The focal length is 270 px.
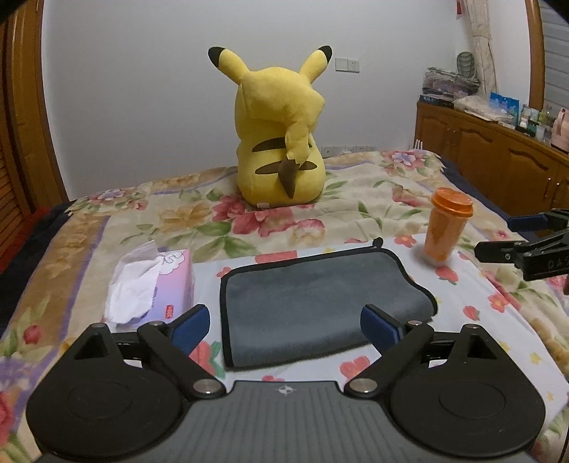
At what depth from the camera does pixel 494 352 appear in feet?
0.217

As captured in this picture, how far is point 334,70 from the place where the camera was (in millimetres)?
1382

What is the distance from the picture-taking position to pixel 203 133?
4.690 feet

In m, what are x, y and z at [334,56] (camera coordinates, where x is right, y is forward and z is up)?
(0.292, 1.324, 1.180)

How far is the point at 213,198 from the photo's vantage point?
0.727 metres

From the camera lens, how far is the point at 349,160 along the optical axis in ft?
3.055

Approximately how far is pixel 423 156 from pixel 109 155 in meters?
1.743

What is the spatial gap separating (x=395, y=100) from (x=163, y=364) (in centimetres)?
199.8

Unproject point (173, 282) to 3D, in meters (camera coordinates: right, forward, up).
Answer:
(-0.154, 0.334, -0.049)

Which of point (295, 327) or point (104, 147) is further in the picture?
point (104, 147)

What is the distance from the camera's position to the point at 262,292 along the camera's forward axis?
389 mm

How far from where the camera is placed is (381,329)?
0.119 metres

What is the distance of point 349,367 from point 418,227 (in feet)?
1.394

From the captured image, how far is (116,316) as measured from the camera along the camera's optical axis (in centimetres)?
26.3

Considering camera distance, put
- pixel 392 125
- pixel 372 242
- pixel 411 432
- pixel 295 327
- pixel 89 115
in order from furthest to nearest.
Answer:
pixel 392 125 → pixel 89 115 → pixel 372 242 → pixel 295 327 → pixel 411 432

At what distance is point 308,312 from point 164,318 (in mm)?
187

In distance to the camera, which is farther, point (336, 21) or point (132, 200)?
point (336, 21)

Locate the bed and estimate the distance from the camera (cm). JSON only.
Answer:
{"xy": [89, 228], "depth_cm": 56.2}
